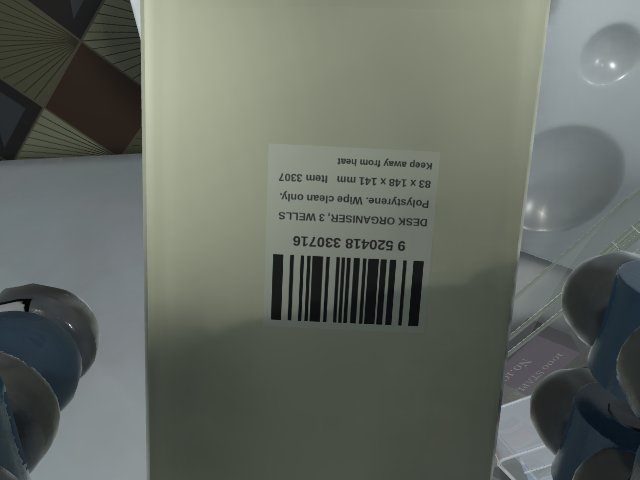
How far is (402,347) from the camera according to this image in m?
0.110

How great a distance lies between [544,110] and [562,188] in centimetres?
4.1

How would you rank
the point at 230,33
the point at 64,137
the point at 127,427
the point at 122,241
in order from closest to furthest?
1. the point at 230,33
2. the point at 127,427
3. the point at 122,241
4. the point at 64,137

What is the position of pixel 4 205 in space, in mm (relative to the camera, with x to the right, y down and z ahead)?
(-574, -63, 887)

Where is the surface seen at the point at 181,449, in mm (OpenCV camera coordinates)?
(-32, 49, 114)

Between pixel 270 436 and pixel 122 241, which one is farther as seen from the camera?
pixel 122 241

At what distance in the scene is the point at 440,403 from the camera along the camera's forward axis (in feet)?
0.369

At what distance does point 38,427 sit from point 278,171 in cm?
6.3

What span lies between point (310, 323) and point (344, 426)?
0.087 feet

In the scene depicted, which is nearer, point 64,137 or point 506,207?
point 506,207

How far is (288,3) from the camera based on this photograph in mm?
98

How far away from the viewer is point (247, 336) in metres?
0.110

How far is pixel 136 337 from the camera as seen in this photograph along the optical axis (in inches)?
23.32

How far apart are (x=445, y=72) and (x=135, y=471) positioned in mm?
473

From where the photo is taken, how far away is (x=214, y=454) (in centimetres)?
11.5

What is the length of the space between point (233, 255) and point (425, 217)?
42 mm

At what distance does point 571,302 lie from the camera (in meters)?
0.100

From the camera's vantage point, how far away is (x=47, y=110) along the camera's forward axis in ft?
3.231

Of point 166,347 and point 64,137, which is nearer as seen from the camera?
point 166,347

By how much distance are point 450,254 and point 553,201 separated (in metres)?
0.116

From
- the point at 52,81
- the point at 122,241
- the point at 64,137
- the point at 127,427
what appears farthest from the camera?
the point at 64,137

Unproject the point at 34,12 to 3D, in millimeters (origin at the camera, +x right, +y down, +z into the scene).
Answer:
(-514, -410, 878)

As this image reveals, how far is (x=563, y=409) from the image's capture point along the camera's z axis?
0.107 m
